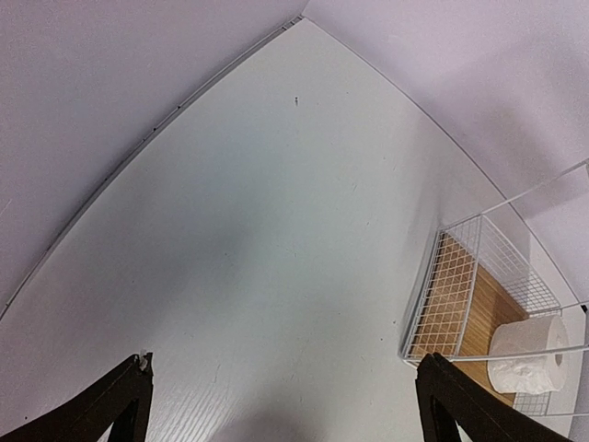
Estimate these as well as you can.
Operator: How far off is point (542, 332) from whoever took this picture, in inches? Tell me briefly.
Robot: Along the camera's viewing axis, point (542, 332) is 12.0 in out.
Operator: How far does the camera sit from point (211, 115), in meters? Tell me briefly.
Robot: The range from the camera to point (211, 115) is 0.340 m.
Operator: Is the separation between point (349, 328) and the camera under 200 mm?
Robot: nope
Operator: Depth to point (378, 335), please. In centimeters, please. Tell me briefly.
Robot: Point (378, 335) lies at roughly 32.8 cm from the camera.
